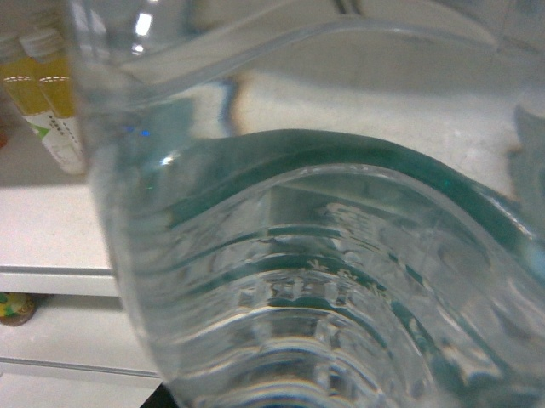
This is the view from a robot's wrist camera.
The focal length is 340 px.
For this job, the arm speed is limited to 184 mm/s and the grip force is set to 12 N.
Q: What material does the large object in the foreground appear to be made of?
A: Clear, transparent plastic or glass
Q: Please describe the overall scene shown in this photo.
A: A large, transparent, ridged object with a greenish tint fills much of the view at close range. Behind it are pale shelves, with containers of yellow liquid with white caps at the upper left. Part of another item is visible on a lower shelf at the left edge.
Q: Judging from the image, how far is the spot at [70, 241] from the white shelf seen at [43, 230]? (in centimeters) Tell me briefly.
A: Close to 5.0 cm.
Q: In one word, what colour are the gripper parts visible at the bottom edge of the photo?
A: Black
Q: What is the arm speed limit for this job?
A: 184 mm/s
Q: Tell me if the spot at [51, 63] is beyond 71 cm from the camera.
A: no
